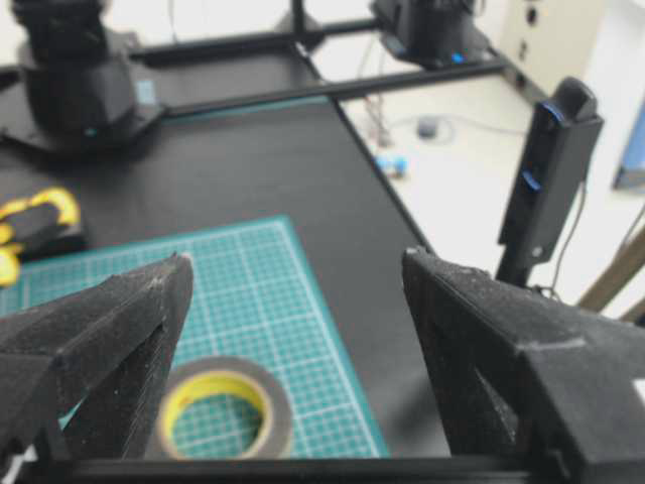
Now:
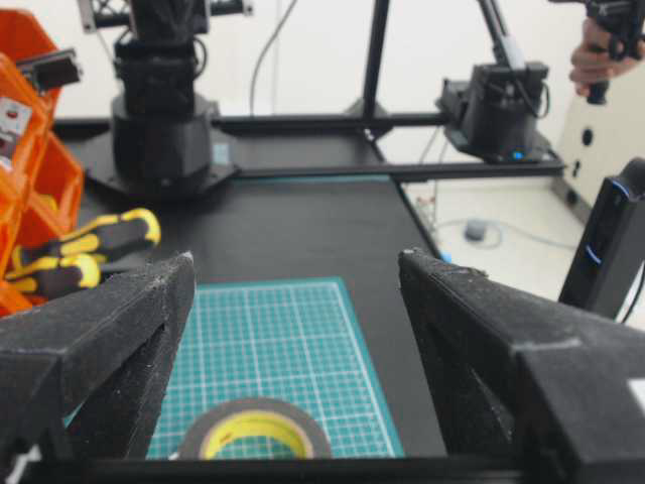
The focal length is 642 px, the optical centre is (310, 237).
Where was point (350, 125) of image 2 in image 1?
[281, 42]
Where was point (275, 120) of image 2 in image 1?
[202, 45]
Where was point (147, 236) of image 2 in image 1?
[61, 220]
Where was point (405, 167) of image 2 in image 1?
[343, 85]
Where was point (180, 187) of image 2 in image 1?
[107, 135]
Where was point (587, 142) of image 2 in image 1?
[532, 22]
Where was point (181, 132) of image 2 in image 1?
[98, 75]
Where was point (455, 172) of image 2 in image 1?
[396, 84]
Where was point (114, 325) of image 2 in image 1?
on the gripper
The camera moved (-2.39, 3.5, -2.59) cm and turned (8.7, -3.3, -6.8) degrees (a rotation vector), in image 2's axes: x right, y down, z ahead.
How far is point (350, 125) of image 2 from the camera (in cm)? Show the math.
In image 1: (281, 42)
Lens distortion: small
Without the rotation = (281, 42) rotated by (-8.7, 3.3, 6.8) degrees = (335, 145)
Disparity in y = 145 - 125 = 20 px
Pixels from centre = 145 - 237 = -92 px
Depth = (focal length * move down - pixels from centre * move ahead) / disparity = (642 * 3.5 - (-92) * (-2.59)) / 20 = (2247 - 238.28) / 20 = 2008.72 / 20 = 100.4 cm
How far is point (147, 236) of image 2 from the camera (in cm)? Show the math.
In image 1: (61, 220)
Lens distortion: small
Without the rotation = (61, 220) rotated by (-8.7, 3.3, 6.8) degrees = (100, 290)
Disparity in y = 290 - 236 = 54 px
Pixels from centre = 290 - 237 = 53 px
Depth = (focal length * move down - pixels from centre * move ahead) / disparity = (642 * 3.5 - 53 * (-2.59)) / 54 = (2247 - (-137.27)) / 54 = 2384.27 / 54 = 44.2 cm
